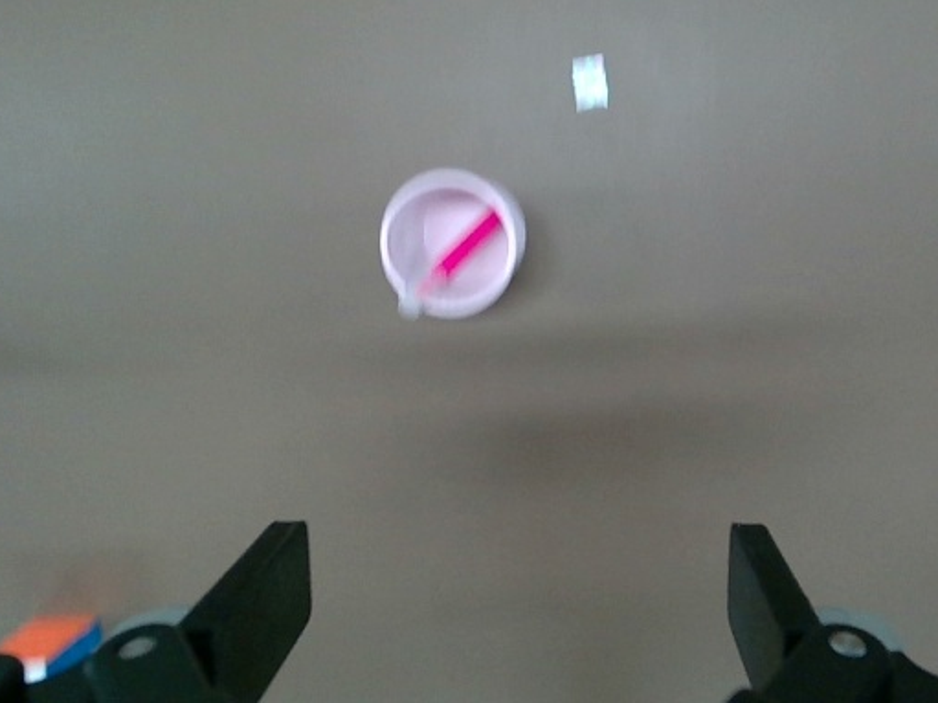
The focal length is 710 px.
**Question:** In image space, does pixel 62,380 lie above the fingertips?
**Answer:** yes

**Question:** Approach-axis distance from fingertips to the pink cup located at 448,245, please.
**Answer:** 37.3 centimeters

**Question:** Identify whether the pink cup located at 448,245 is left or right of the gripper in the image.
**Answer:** left

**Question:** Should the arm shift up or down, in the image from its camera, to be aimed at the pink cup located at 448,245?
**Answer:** up

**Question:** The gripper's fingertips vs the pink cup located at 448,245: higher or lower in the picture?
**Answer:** lower

